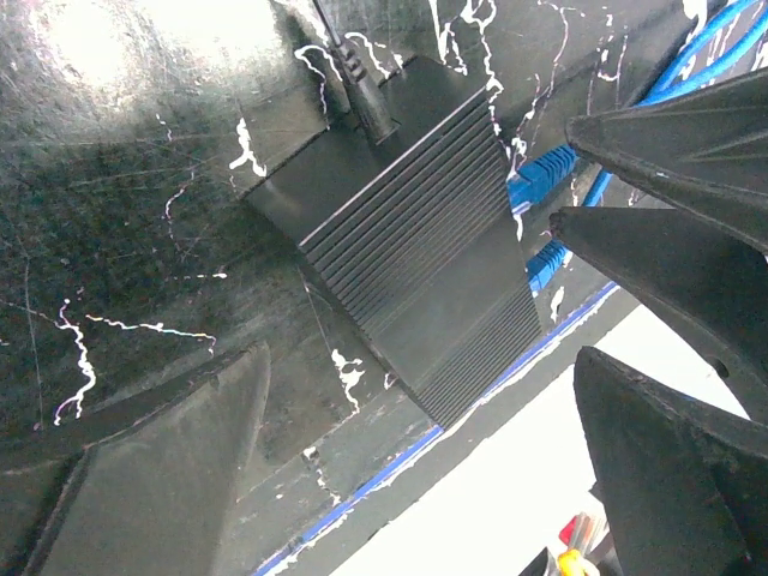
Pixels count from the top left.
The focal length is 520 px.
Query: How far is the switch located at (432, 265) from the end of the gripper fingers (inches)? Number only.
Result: 1.2
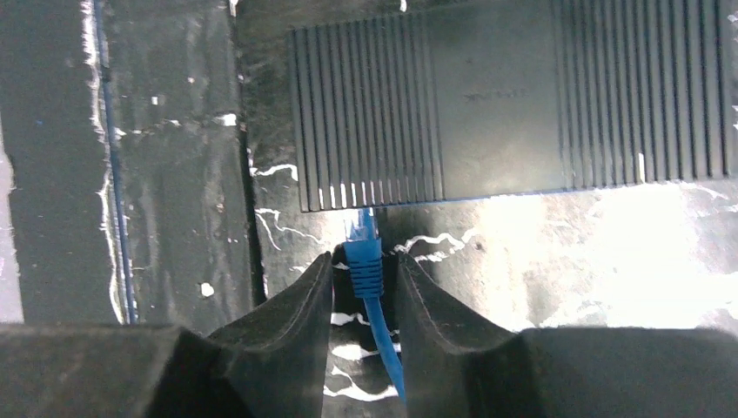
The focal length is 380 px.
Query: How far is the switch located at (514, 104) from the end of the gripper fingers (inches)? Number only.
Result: 3.2
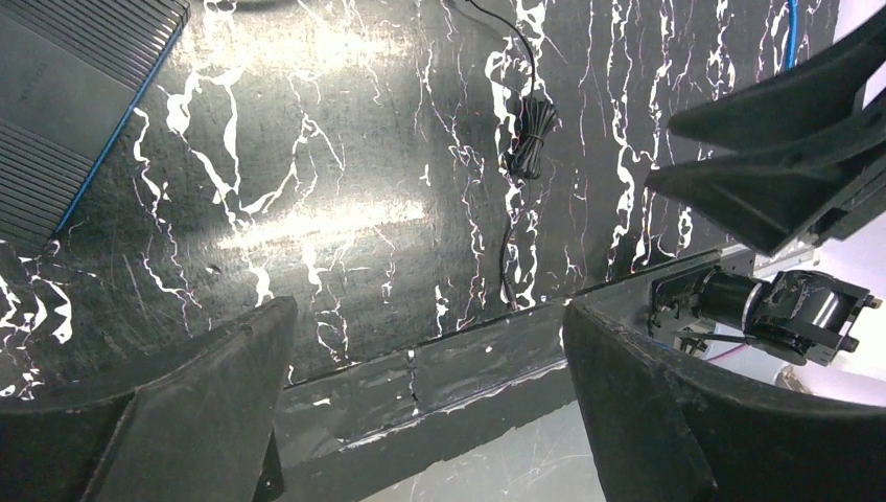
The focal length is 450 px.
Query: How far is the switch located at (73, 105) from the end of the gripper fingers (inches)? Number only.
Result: 7.6
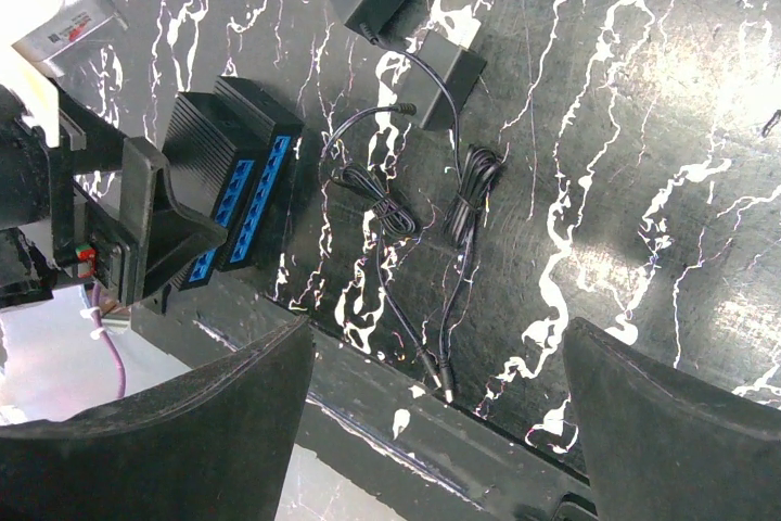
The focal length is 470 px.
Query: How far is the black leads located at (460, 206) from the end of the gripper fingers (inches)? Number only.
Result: 5.8
